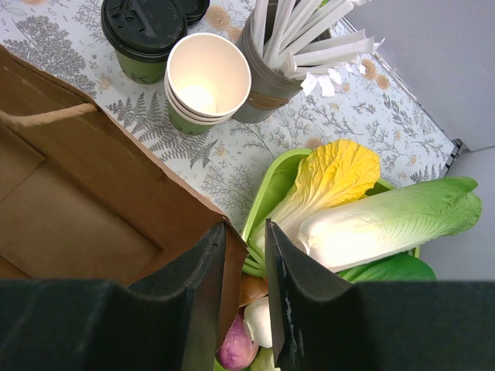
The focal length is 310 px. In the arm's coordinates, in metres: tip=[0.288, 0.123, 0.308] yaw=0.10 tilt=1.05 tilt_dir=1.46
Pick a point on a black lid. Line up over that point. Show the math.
Black lid: at (143, 28)
Where the gripper would land: (177, 229)
Error right in the picture ≈ -0.057 m
Error up in the picture ≈ 0.211 m
Picture right, in the arm's axes = (cos(yaw), sin(yaw)) = (cos(0.10), sin(0.10)) = (0.995, 0.100)
Picture up, in the arm's axes = (-sin(yaw), cos(yaw)) = (-0.100, 0.995)
Move = error right × picture right + error up × picture up = -0.057 × (0.995, 0.100) + 0.211 × (-0.100, 0.995) = (-0.078, 0.204) m
New position = tip + move = (0.288, 0.123) + (-0.078, 0.204) = (0.210, 0.327) m
Length of the move = √((-0.078)² + 0.204²) = 0.218 m
Lined up to begin with (within 0.02 m)? 0.218 ≥ 0.02, so no
